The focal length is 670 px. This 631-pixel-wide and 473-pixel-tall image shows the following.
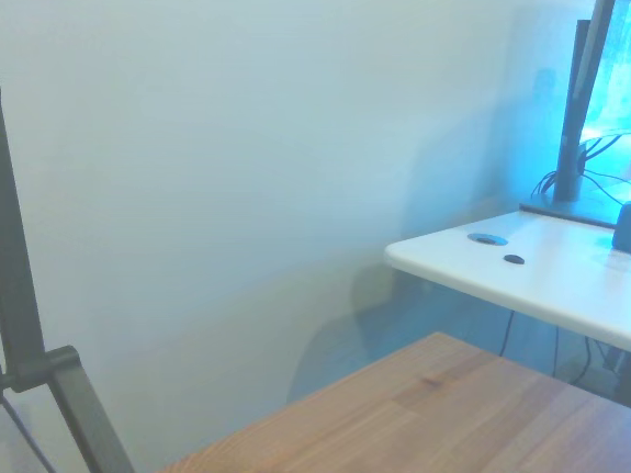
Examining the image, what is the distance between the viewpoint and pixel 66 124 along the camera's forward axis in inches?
24.26

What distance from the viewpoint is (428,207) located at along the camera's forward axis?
1.138m

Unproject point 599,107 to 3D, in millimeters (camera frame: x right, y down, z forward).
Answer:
(456, -209, 1094)

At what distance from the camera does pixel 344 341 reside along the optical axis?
105.0 centimetres

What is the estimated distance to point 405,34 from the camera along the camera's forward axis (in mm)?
960

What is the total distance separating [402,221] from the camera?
1.087m

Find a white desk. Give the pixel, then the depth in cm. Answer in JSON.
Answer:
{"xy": [541, 276], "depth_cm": 90.8}

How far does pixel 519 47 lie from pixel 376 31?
0.432 meters

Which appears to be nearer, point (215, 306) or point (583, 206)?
point (215, 306)

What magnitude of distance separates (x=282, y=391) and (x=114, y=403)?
28.4 cm

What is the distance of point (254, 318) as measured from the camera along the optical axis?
87.6 cm

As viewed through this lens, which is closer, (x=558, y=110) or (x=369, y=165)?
(x=369, y=165)

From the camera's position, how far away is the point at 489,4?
1.109 meters

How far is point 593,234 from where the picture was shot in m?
1.146

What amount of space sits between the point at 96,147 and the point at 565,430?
49.5cm

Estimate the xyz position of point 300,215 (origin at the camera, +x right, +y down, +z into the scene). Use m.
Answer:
(-0.020, -0.028, 0.894)

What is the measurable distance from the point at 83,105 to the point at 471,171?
30.31 inches

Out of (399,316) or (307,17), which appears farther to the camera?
(399,316)
